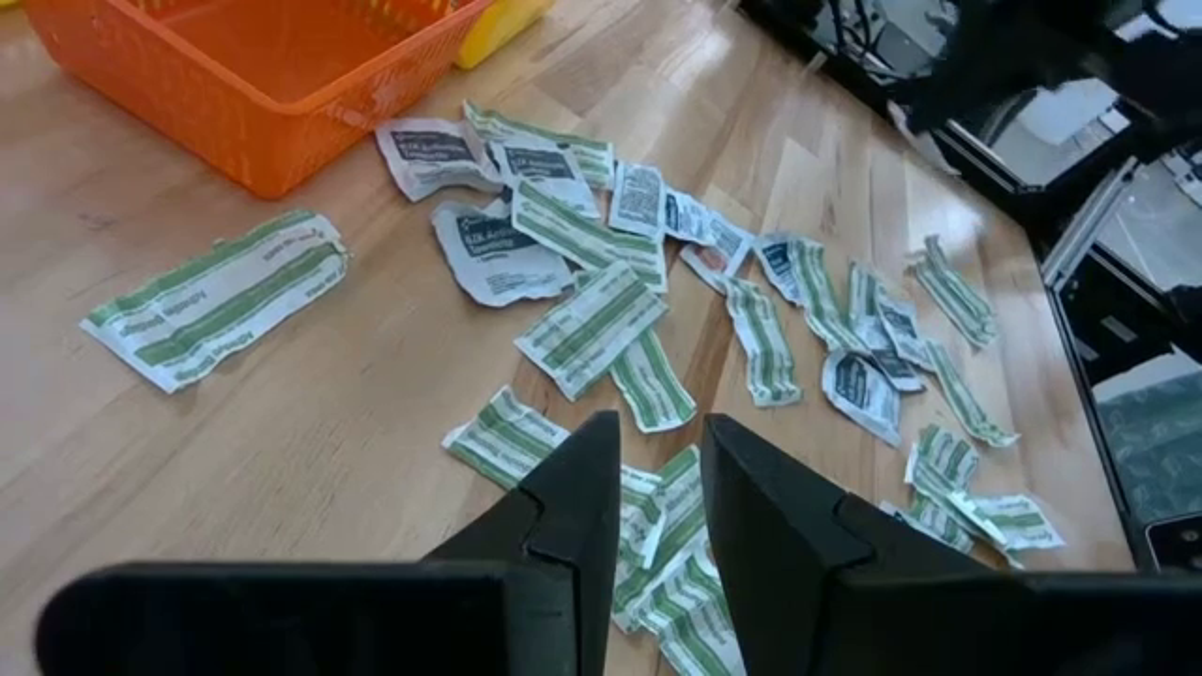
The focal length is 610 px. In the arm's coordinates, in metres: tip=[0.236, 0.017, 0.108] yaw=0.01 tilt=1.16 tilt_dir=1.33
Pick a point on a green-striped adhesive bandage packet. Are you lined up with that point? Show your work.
Green-striped adhesive bandage packet: pixel (201, 310)
Spot straight below the gripper: (459, 629)
Error right in the picture ≈ -0.104 m
Error up in the picture ≈ 0.083 m
Picture right, in the arm's axes = (cos(yaw), sin(yaw)) = (cos(0.01), sin(0.01)) = (1.000, 0.010)
Picture up, in the arm's axes = (-sin(yaw), cos(yaw)) = (-0.010, 1.000)
Move = error right · picture right + error up · picture up = -0.104 · (1.000, 0.010) + 0.083 · (-0.010, 1.000) = (-0.105, 0.082) m
Goal = tip + move = (0.236, 0.017) + (-0.105, 0.082) = (0.131, 0.099) m
Length of the move = √((-0.105)² + 0.082²) = 0.133 m
Lined up (within 0.02 m)? 0.133 ≥ 0.02, so no
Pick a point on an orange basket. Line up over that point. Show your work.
Orange basket: pixel (282, 109)
Spot straight below the gripper: (459, 629)
Error right in the picture ≈ -0.100 m
Error up in the picture ≈ 0.120 m
Picture right, in the arm's axes = (cos(yaw), sin(yaw)) = (cos(0.01), sin(0.01)) = (1.000, 0.010)
Picture up, in the arm's axes = (-sin(yaw), cos(yaw)) = (-0.010, 1.000)
Move = error right · picture right + error up · picture up = -0.100 · (1.000, 0.010) + 0.120 · (-0.010, 1.000) = (-0.101, 0.119) m
Goal = tip + move = (0.236, 0.017) + (-0.101, 0.119) = (0.135, 0.136) m
Length of the move = √((-0.101)² + 0.119²) = 0.156 m
Lined up already (within 0.02 m)? 0.156 ≥ 0.02, so no
